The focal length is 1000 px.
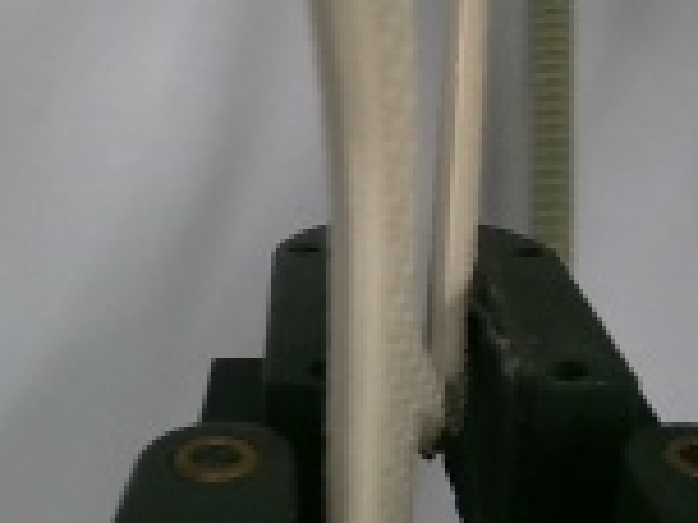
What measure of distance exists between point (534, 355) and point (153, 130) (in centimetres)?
7.7

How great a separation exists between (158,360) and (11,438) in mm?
21

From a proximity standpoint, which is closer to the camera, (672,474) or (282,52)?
(672,474)

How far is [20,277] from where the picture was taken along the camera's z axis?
13.0 cm

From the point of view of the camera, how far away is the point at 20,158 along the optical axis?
13.5 centimetres

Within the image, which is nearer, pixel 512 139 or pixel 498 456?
pixel 498 456

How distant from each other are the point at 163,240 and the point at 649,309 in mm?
78

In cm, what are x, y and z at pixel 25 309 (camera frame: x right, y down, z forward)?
(-4.2, 0.6, 12.9)

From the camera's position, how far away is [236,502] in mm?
71

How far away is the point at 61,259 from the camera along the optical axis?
0.132 meters

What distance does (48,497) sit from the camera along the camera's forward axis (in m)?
0.123

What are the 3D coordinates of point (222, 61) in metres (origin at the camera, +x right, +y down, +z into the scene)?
(-0.019, -0.029, 0.148)

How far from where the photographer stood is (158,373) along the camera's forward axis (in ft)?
0.432

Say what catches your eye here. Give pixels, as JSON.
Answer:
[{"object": "hanger", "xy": [360, 222]}]

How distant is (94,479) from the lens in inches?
4.93

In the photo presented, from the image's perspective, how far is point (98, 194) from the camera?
0.448 ft

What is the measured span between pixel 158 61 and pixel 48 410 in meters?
0.052
